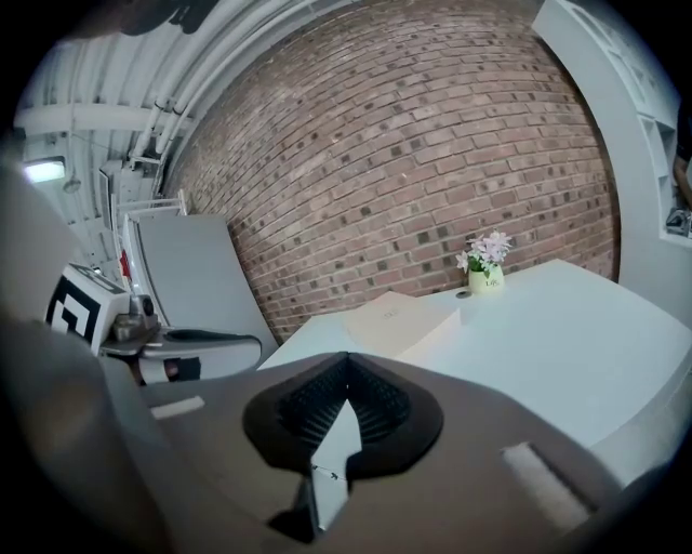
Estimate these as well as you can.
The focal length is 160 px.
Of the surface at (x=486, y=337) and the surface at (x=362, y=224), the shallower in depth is the surface at (x=486, y=337).
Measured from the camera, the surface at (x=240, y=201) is 817 millimeters away.
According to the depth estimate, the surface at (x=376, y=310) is 537 millimeters from the camera.
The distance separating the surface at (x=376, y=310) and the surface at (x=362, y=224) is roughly 342 millimeters.
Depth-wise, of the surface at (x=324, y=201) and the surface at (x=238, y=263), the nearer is the surface at (x=324, y=201).
